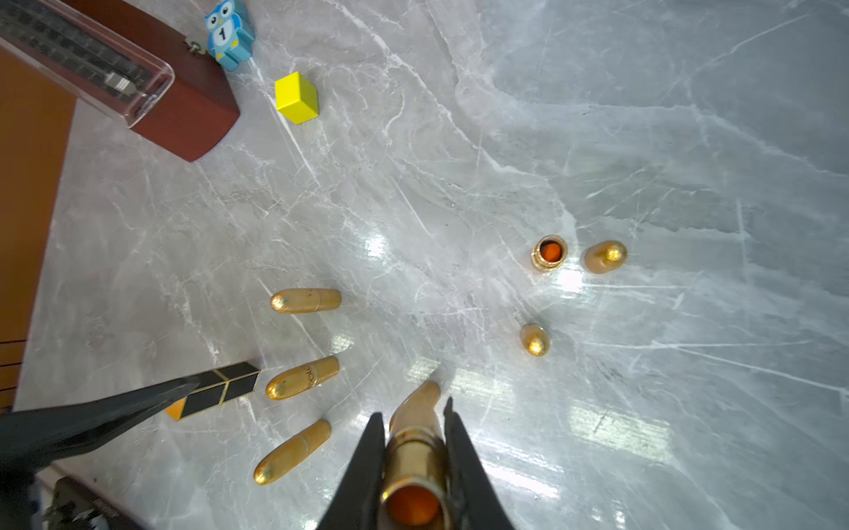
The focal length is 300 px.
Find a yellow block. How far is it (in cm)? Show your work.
Position in the image: (296, 92)
Edge pixels: (276, 106), (316, 90)
Apparent span = √((316 - 276)² + (106 - 90)²) = 43 px
Actual span ≈ 4.3 cm
Depth = focal length · actual span / apparent span = 300 · 4.3 / 43 = 30.0 cm
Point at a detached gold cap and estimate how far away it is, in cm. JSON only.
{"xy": [311, 374], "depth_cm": 24.0}
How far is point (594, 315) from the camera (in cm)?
21.3
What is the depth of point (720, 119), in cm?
20.0
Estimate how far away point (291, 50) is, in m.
0.335
